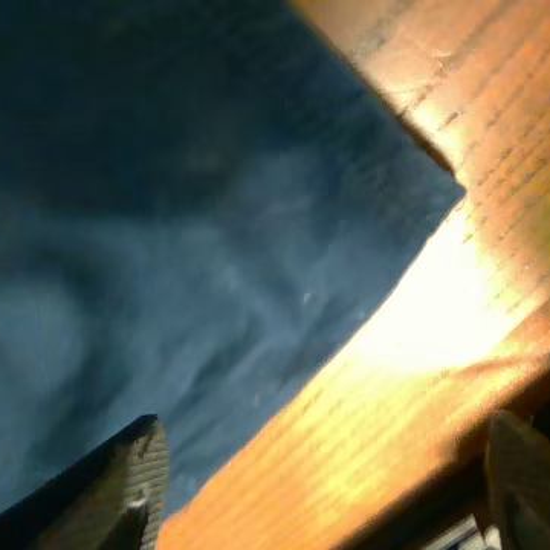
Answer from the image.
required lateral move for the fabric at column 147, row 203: left
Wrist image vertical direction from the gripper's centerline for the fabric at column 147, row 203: up
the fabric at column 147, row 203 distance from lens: 5 in
